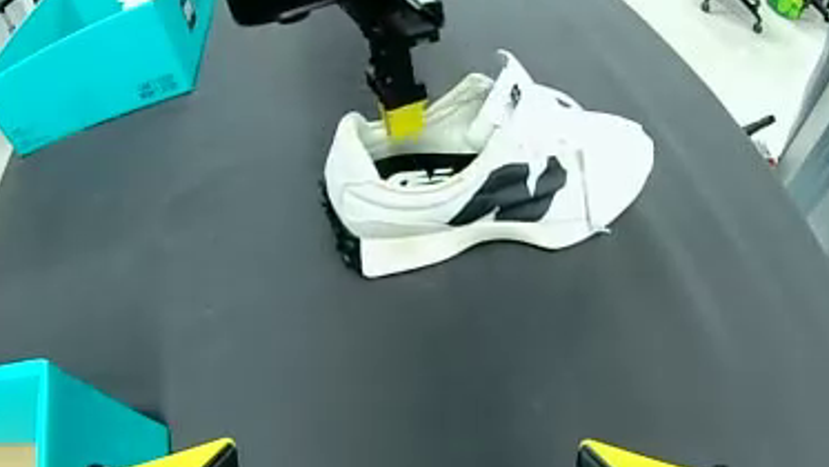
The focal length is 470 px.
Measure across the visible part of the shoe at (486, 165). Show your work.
Actual size ~ 12.9 cm
Edges: (473, 74), (498, 239)
Apparent size = sqrt((498 - 473)**2 + (239 - 74)**2) = 167 px
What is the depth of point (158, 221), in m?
0.409
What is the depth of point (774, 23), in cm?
213.3
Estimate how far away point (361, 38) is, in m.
0.550
